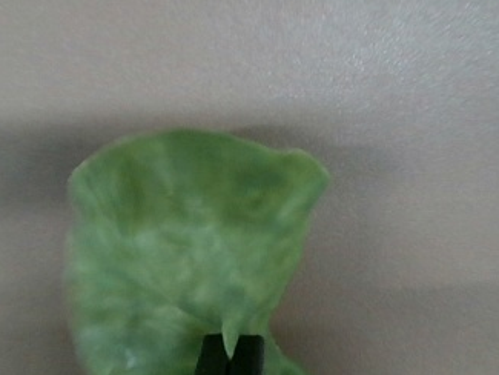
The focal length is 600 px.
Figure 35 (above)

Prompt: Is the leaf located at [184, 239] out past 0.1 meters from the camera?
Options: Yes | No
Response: Yes

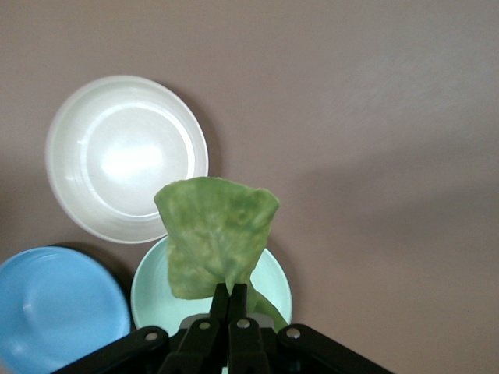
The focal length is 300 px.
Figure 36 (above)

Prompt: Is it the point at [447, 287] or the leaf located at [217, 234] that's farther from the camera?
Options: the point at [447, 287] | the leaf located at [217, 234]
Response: the point at [447, 287]

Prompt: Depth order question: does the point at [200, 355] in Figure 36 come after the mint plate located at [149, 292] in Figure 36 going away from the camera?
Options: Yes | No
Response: No

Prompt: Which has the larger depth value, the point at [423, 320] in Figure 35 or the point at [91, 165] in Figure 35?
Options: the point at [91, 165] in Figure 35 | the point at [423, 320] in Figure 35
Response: the point at [423, 320] in Figure 35

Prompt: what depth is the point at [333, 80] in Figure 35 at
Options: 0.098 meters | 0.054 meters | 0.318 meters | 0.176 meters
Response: 0.176 meters

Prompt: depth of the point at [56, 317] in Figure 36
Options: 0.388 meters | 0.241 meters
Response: 0.388 meters

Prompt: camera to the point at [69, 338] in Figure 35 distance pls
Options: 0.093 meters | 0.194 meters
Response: 0.194 meters

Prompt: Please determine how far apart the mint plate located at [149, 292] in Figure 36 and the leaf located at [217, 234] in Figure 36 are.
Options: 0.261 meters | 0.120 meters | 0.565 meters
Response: 0.261 meters

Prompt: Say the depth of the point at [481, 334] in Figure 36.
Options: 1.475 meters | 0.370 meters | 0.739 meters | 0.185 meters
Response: 0.370 meters

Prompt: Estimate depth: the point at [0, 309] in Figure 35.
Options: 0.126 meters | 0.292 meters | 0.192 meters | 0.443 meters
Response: 0.192 meters

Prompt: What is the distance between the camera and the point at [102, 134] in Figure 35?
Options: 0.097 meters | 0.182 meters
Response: 0.182 meters

